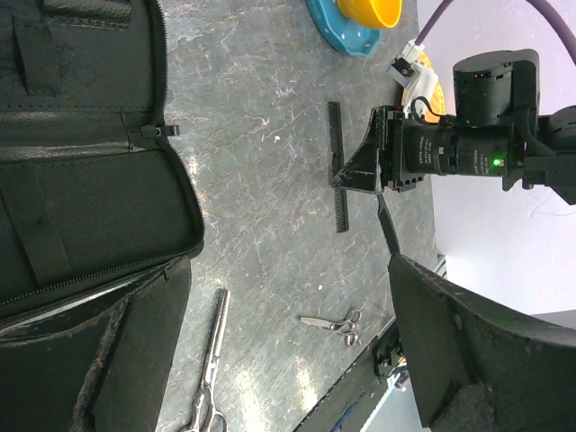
- camera-to-spot at x=31, y=395 distance: 60 millimeters.
- the spot at x=141, y=317 distance to camera: 100 millimeters.
- the spot at x=112, y=373 distance to camera: 85 millimeters.
- the spot at x=301, y=283 depth estimate: 441 millimeters.
- the spot at x=295, y=96 z distance from camera: 425 millimeters.
- the spot at x=482, y=20 distance to camera: 697 millimeters.
- the spot at x=161, y=246 depth: 267 millimeters.
